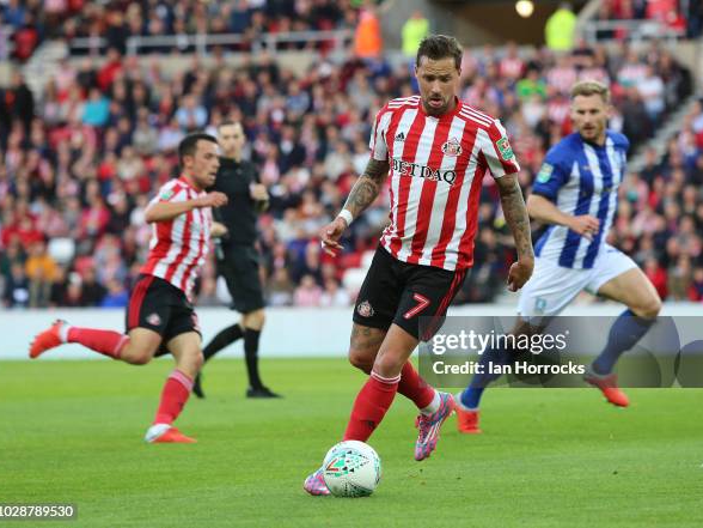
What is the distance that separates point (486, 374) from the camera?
22.3m

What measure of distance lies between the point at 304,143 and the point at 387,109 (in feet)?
125

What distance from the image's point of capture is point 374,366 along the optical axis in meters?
16.1

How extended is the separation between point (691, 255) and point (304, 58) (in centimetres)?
1889

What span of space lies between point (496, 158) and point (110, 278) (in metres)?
34.2

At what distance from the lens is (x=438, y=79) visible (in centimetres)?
1603

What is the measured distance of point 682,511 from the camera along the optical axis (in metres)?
14.2

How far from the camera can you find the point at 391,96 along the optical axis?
5506cm

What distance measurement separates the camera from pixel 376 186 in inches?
671

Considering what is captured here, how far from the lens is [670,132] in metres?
52.5

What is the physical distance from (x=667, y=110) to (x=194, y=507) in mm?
38466

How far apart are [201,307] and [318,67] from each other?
13001mm

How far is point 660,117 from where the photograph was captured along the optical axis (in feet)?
171

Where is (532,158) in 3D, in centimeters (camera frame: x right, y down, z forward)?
(288, -168, 4828)

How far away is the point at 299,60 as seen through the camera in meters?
61.2

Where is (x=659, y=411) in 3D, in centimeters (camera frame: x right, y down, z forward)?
(256, 122, 2520)

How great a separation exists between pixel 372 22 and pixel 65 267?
10565mm

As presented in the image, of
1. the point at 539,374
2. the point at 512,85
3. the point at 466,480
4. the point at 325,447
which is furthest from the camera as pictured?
the point at 512,85

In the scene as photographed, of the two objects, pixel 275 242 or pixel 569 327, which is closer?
pixel 569 327

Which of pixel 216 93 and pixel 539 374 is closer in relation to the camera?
pixel 539 374

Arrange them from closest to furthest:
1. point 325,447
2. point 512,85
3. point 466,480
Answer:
point 466,480 → point 325,447 → point 512,85

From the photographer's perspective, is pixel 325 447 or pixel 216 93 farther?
pixel 216 93

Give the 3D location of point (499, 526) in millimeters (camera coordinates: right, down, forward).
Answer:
(656, 1164, 13476)
